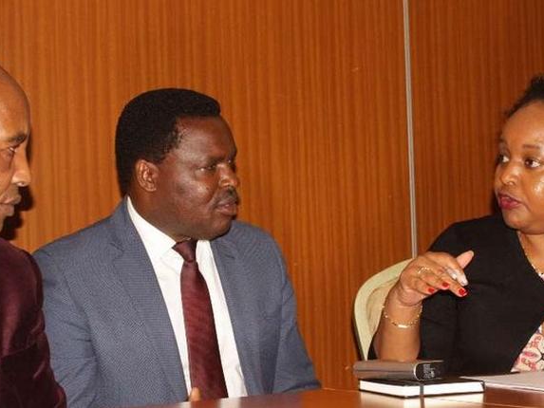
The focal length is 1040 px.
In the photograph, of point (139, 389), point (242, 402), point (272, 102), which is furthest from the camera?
point (272, 102)

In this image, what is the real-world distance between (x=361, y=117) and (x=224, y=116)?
693mm

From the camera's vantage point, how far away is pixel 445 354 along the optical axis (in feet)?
11.0

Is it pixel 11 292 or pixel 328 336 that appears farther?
pixel 328 336

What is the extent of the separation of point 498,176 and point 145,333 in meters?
1.24

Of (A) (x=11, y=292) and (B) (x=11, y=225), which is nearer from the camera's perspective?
(A) (x=11, y=292)

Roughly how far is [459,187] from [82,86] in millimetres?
1936

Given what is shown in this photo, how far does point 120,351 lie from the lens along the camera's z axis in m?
3.05

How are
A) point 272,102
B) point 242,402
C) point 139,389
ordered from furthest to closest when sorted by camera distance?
1. point 272,102
2. point 139,389
3. point 242,402

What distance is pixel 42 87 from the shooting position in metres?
3.43

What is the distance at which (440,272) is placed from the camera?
114 inches

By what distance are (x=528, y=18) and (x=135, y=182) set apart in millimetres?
2464

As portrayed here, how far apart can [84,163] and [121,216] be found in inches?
14.7

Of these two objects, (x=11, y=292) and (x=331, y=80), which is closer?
(x=11, y=292)

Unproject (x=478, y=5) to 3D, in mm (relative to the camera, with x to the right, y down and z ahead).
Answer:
(943, -907, 4790)

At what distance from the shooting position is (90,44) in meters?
3.54

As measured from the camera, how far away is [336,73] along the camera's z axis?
13.9ft

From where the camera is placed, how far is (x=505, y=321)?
3.30m

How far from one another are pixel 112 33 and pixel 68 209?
63 centimetres

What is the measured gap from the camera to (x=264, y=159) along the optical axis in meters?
4.00

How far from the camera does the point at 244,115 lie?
3.93 meters

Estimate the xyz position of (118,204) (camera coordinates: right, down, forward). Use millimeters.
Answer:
(-540, 2, 3642)

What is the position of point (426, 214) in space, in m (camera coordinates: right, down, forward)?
(0.68, 0.05, 4.61)
